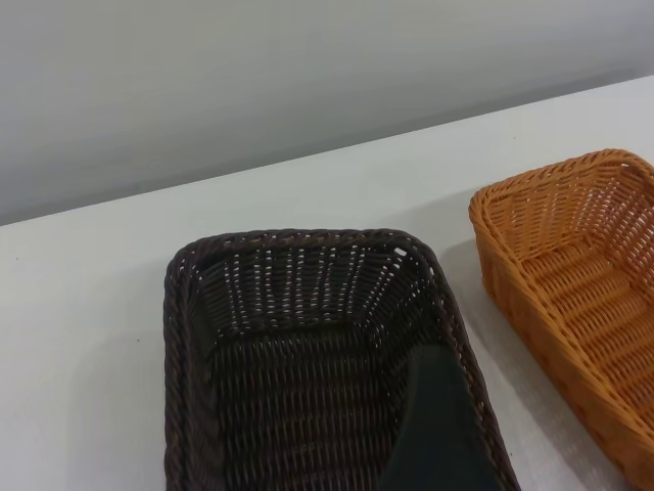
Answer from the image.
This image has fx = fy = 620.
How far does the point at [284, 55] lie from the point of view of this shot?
I'd estimate 650 millimetres.
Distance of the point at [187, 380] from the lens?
Roughly 396 millimetres.
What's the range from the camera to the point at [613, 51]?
Approximately 862 millimetres.
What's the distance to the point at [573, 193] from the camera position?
I'd estimate 604 millimetres.
